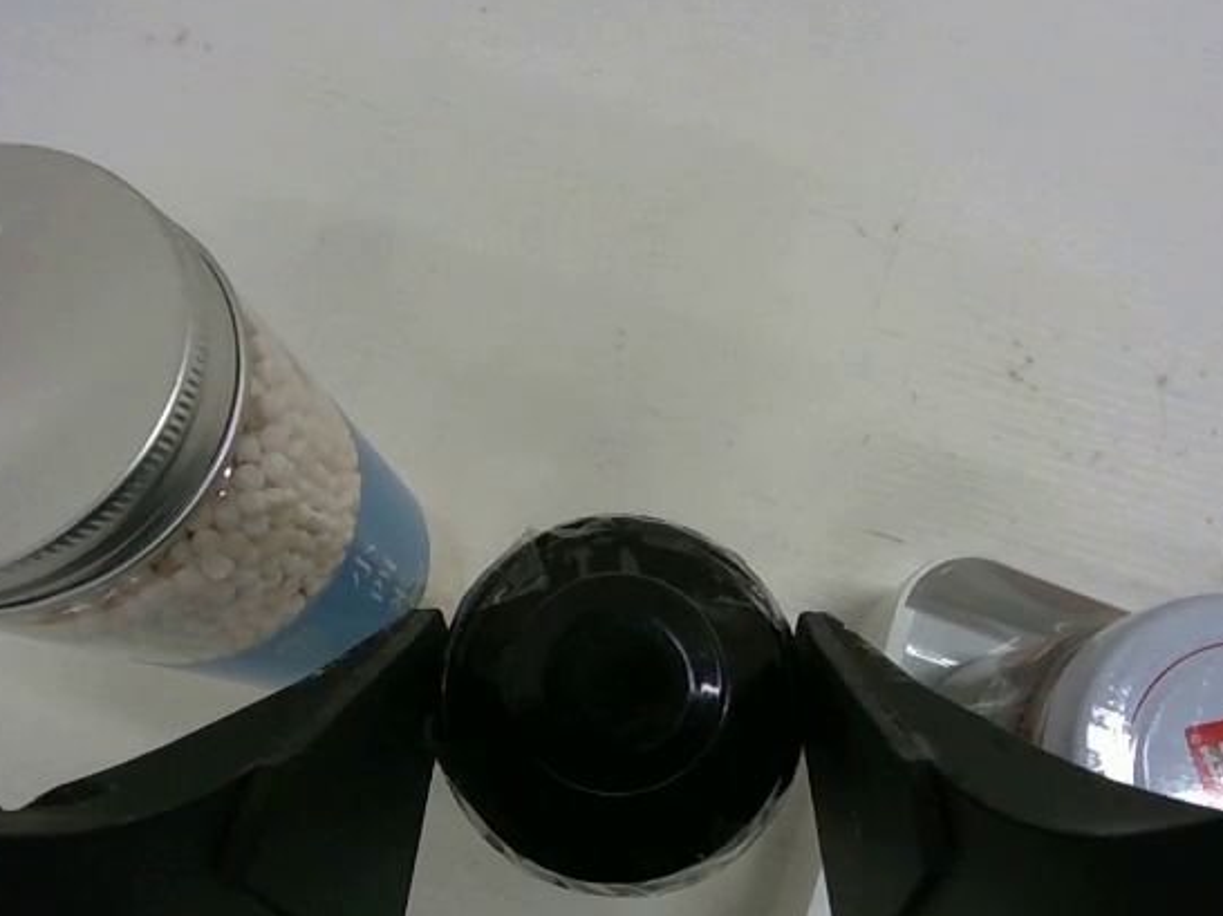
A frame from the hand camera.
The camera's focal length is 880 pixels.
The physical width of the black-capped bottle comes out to 0.05 m.
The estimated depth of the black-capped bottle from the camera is 0.12 m.
